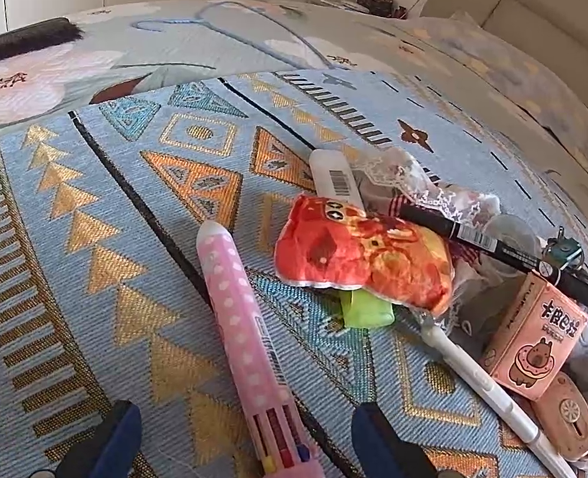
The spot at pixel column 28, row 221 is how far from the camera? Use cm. 14.5
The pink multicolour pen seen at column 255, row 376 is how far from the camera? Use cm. 11.2
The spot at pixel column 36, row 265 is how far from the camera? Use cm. 13.1
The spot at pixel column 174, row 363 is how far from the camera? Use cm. 12.1
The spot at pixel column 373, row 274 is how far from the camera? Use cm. 14.9
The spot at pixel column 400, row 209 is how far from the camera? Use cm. 18.8
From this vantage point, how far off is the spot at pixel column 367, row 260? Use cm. 15.0
